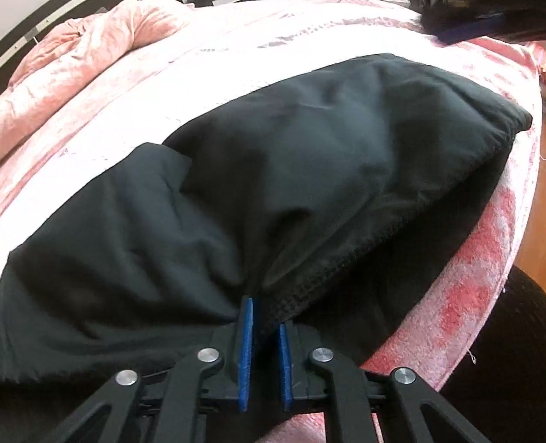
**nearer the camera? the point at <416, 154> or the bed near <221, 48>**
The point at <416, 154>

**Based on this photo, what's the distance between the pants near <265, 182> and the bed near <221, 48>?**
42.2cm

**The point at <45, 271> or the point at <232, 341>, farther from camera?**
The point at <45, 271>

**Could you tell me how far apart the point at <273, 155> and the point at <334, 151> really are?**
3.2cm

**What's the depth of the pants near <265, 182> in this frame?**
13.0cm

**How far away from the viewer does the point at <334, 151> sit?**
13.5cm

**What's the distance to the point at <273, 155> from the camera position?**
13.6cm

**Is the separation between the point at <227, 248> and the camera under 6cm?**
No

